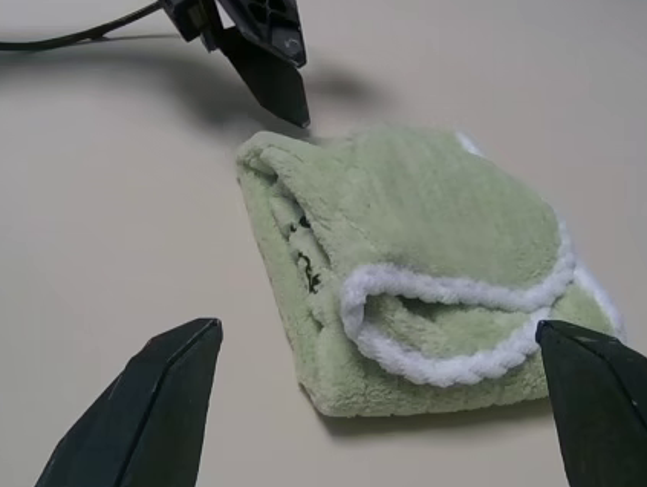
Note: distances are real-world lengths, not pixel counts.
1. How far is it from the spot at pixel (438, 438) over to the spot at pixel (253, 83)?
Somewhere around 0.219 m.
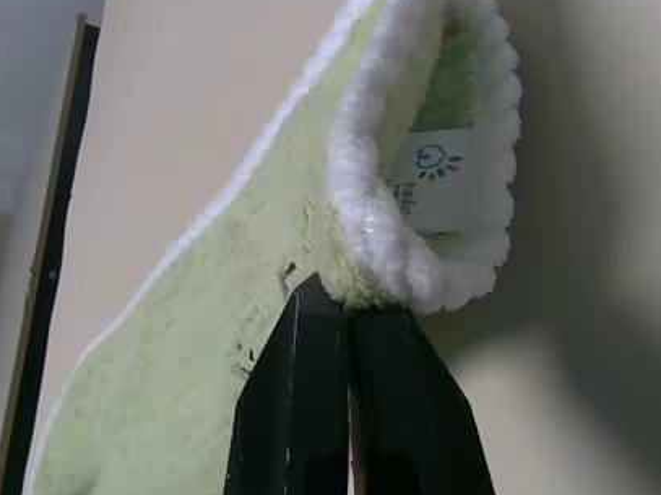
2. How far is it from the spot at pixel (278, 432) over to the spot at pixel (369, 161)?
Somewhere around 0.056 m.
